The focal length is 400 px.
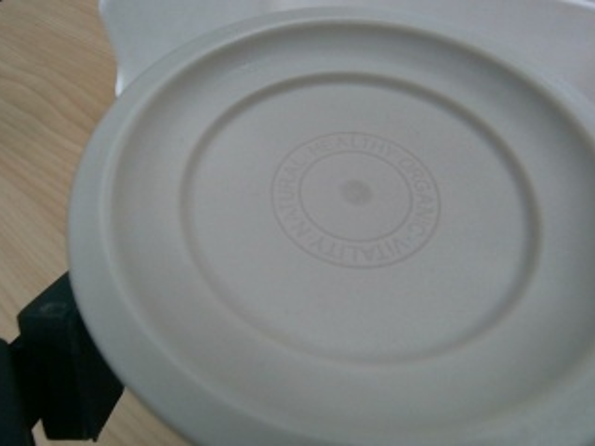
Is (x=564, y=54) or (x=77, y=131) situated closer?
(x=564, y=54)

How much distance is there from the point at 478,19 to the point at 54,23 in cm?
36.5

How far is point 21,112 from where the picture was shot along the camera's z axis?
0.960ft

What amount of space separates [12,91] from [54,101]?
1.63 inches

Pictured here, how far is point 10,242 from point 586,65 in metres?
0.314

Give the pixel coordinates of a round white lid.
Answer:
[370,227]

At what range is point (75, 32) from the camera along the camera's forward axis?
1.177ft

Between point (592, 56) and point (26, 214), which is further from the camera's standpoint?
point (26, 214)

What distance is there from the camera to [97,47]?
1.123 feet

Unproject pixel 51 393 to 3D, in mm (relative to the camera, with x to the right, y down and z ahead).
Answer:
(-42, 29, 68)

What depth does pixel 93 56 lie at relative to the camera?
333 mm

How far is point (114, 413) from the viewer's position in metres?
0.169

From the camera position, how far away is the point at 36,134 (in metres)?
0.277

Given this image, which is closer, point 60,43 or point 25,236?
point 25,236

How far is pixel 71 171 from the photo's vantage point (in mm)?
256

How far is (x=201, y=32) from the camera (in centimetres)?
25.7

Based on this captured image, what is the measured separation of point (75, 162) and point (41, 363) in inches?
8.96

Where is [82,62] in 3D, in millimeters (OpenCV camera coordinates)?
(-178, -133, 330)
